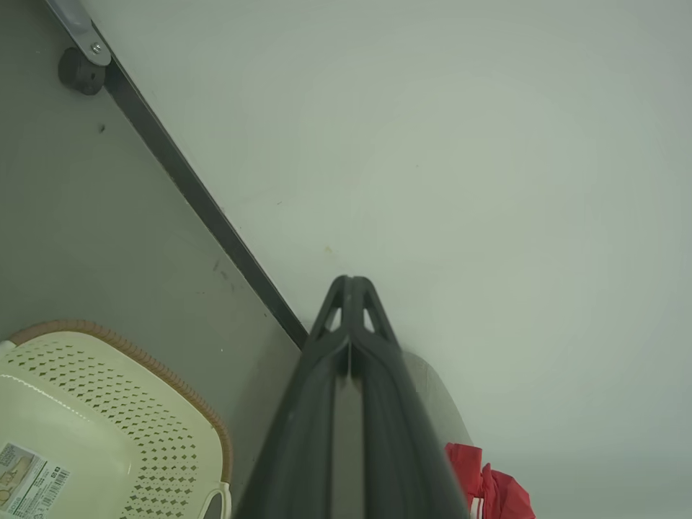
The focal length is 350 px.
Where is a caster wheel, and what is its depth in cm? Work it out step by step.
Pixel: (82, 74)
Opposite edges: (59, 61), (103, 83)
Size in the image = √((103 - 59)² + (83 - 61)²) = 49 px
True size ≈ 6.5 cm
Depth = focal length × true size / size in the image = 350 × 6.5 / 49 = 46.4 cm
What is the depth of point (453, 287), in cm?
68.0
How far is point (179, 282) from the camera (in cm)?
60.2
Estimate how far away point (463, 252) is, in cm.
63.1
